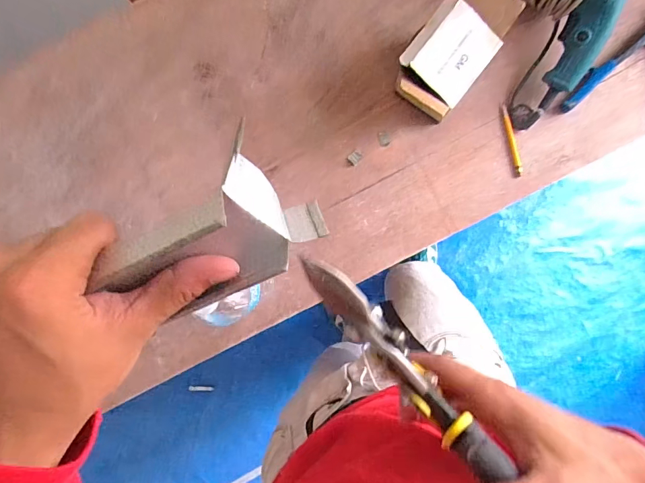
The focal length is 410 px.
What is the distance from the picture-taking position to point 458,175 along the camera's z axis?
2.247 ft

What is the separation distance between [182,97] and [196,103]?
2.4 cm

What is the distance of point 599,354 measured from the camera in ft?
4.572

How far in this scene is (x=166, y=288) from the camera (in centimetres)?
19.6

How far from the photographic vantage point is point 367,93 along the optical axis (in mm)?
684

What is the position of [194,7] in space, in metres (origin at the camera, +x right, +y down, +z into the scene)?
(-0.217, -0.397, 0.701)

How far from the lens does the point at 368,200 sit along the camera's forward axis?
2.249ft

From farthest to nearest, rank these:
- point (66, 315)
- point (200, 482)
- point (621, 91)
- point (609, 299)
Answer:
point (200, 482) → point (609, 299) → point (621, 91) → point (66, 315)

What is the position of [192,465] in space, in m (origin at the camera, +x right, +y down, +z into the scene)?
(-0.490, 0.843, 1.555)

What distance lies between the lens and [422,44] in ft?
1.882

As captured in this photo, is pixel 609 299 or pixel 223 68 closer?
pixel 223 68

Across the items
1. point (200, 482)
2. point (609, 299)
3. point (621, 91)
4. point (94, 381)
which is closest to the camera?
point (94, 381)

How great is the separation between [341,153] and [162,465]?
1472 mm

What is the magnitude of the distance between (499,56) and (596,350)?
1184 mm

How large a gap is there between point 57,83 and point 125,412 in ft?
4.201

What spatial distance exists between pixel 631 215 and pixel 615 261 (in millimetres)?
159

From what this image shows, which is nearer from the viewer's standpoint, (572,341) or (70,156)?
(70,156)

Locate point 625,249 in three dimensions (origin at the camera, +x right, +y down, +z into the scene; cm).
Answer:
(101.6, 2.8, 138.7)

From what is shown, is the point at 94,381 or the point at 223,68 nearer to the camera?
the point at 94,381

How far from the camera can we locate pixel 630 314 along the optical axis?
138.9 centimetres

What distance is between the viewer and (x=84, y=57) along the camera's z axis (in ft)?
2.279

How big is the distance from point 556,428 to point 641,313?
1.479 metres

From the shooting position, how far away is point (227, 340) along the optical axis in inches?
28.45
